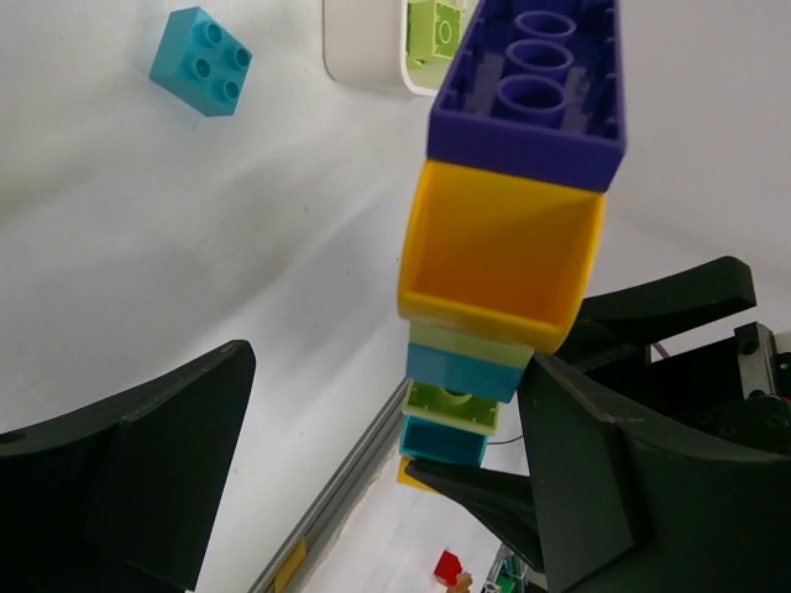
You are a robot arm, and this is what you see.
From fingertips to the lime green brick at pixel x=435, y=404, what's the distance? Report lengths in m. Around 0.030 m
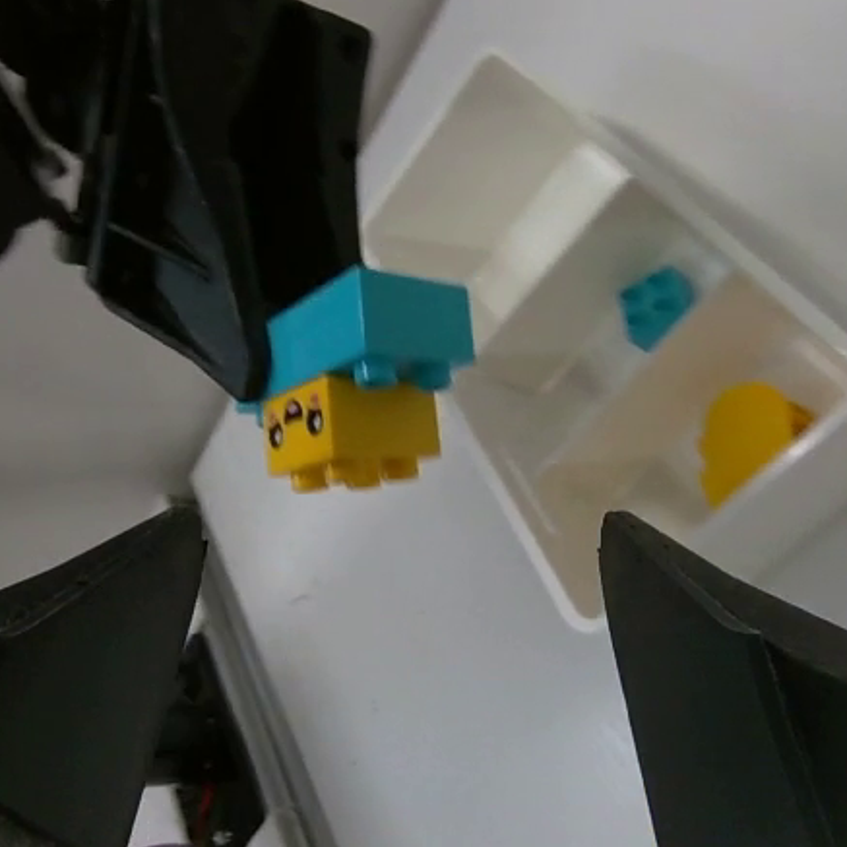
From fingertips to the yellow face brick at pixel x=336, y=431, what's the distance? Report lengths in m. Around 0.033 m
